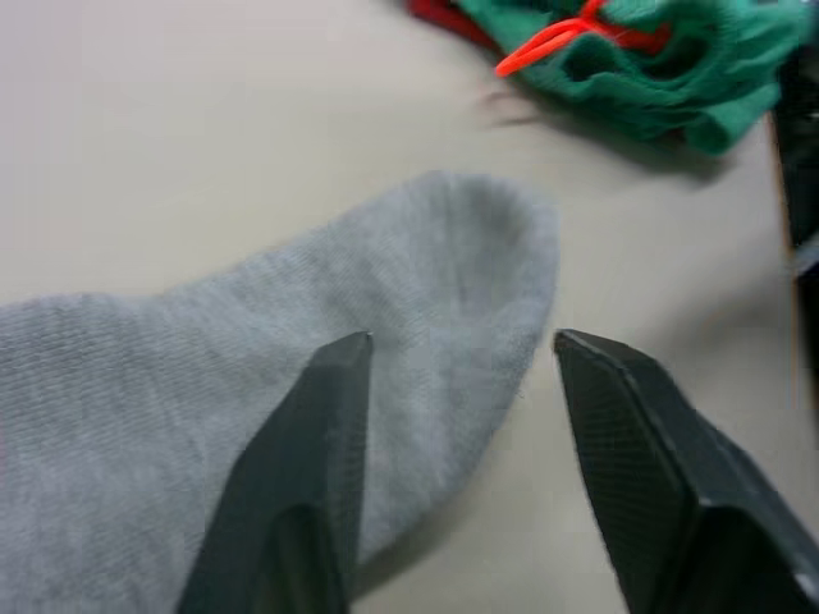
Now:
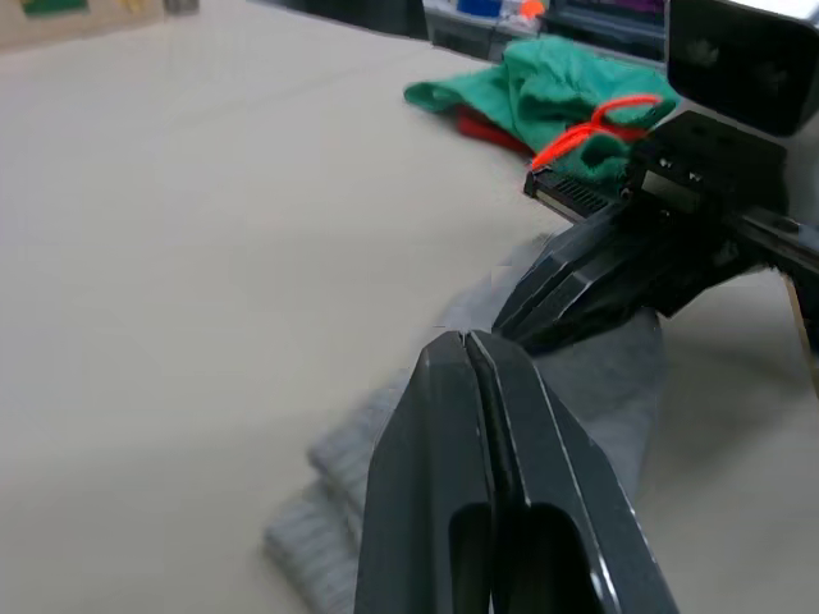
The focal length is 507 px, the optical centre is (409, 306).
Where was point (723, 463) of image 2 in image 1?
hidden
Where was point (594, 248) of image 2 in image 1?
moved
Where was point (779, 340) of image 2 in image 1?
[780, 328]
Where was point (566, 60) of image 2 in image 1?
out of view
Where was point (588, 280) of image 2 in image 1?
moved
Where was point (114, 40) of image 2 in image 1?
out of view
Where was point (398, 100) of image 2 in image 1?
out of view
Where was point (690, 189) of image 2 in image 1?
moved
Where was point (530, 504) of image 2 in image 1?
on the gripper
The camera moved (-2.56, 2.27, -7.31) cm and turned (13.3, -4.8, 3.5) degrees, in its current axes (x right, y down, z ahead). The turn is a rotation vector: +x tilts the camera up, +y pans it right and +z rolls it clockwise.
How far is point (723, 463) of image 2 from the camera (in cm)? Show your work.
Same point in image 1: hidden, so can't triangulate
Estimated depth ≈ 16.8 cm
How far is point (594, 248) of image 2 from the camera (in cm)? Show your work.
Same point in image 1: it moved, so can't triangulate
Estimated depth ≈ 16.0 cm
